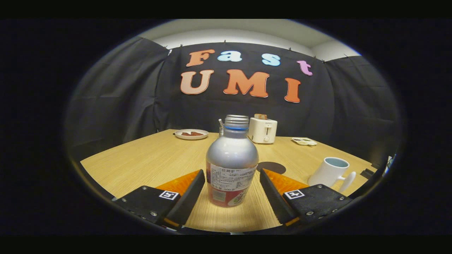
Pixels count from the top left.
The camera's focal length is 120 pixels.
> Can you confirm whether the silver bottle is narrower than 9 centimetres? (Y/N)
Y.
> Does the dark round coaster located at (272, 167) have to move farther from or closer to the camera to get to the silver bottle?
closer
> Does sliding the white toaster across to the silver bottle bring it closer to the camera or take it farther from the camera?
closer
